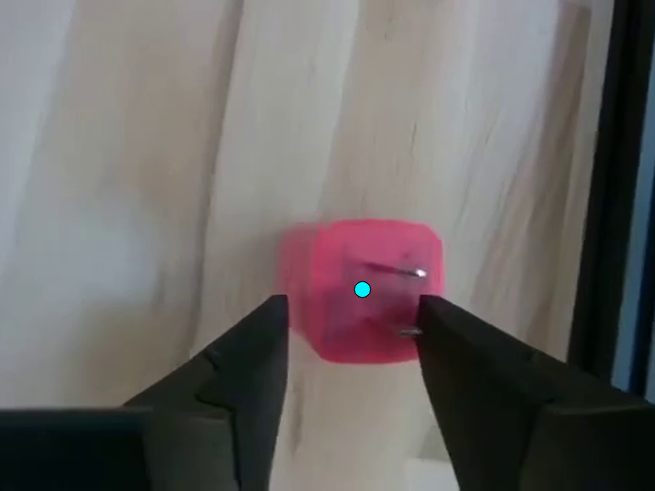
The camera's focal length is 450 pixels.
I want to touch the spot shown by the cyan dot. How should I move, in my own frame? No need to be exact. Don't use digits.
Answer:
left by one millimetre; up by nine millimetres; back by three millimetres
